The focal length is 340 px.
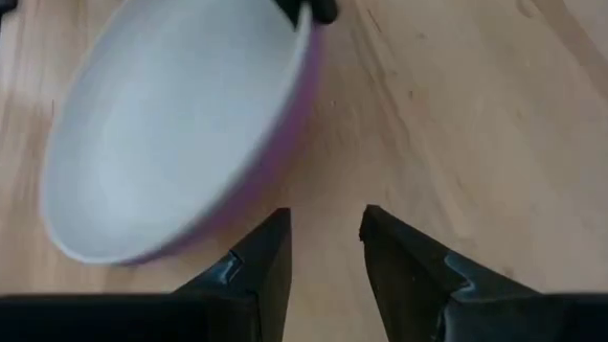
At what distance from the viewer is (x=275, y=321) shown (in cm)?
7.7

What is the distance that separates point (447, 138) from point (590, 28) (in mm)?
100

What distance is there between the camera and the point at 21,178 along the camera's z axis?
247mm

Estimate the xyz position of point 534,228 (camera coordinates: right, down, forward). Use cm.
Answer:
(10.9, 2.7, 16.3)

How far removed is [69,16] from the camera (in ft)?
0.99

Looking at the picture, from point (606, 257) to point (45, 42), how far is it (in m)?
0.42

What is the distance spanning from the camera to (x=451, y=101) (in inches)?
7.61

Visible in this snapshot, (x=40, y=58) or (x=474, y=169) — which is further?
(x=40, y=58)

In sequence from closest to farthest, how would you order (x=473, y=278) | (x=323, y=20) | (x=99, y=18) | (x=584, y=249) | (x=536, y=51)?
(x=473, y=278) → (x=323, y=20) → (x=584, y=249) → (x=536, y=51) → (x=99, y=18)

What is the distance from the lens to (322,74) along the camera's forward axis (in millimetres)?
219

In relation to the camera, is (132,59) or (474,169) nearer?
(474,169)

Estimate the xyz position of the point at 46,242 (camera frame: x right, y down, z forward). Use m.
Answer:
(-0.174, 0.048, 0.222)

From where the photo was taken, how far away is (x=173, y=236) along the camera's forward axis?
122mm

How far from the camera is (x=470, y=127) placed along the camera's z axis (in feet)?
0.61

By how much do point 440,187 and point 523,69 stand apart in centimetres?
8.4

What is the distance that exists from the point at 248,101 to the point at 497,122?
13.3 centimetres

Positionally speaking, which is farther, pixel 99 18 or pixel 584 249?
pixel 99 18

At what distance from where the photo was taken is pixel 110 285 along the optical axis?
0.20 meters

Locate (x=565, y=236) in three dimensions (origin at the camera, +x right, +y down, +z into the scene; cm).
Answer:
(12.1, 3.1, 15.9)

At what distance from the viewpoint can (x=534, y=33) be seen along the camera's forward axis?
19.6cm

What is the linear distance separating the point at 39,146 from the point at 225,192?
224 mm

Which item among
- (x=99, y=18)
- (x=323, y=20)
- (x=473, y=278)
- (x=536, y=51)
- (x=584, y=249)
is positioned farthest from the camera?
(x=99, y=18)
